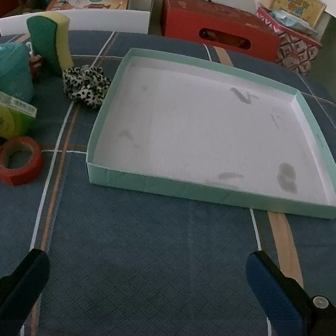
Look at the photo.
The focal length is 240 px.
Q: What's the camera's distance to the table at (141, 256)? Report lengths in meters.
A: 0.179 m
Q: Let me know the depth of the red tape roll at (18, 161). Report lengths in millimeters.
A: 213 mm
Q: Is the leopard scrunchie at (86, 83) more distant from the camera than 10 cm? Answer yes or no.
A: yes
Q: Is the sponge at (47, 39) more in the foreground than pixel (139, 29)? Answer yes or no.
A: yes
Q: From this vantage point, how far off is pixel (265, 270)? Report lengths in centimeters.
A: 8.6 cm
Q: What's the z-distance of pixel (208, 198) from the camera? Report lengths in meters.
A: 0.216 m
